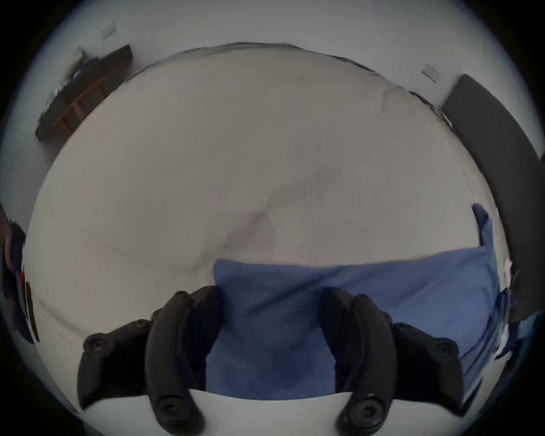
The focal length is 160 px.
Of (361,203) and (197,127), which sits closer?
(361,203)

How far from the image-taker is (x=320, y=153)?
0.146m

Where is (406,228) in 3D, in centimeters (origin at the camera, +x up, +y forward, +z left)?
(-1.0, 12.1, -13.0)

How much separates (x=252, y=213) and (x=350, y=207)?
79 mm

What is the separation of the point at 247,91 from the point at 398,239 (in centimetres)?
27.2

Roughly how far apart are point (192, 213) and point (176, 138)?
0.101 meters

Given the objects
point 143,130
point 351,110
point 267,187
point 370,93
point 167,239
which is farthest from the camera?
point 370,93

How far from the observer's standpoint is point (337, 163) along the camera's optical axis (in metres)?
0.143

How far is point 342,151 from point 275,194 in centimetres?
9.5

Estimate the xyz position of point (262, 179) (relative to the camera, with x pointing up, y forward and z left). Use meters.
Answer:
(0.031, 0.126, 0.008)

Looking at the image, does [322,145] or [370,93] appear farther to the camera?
[370,93]

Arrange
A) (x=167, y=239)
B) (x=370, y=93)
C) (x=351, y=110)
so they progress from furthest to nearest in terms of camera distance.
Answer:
(x=370, y=93)
(x=351, y=110)
(x=167, y=239)

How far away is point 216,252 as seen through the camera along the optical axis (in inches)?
3.91

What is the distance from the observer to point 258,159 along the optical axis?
0.135 m

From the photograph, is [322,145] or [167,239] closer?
[167,239]

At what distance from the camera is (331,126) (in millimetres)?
171

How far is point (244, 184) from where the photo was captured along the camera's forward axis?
123mm

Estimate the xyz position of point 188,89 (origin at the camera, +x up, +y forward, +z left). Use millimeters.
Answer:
(228, 198, 148)

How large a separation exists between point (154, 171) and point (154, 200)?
0.034 meters

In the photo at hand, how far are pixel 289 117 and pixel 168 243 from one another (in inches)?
7.21

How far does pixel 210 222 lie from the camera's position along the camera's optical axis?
4.23 inches

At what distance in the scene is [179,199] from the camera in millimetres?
112

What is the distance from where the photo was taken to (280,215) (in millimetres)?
114
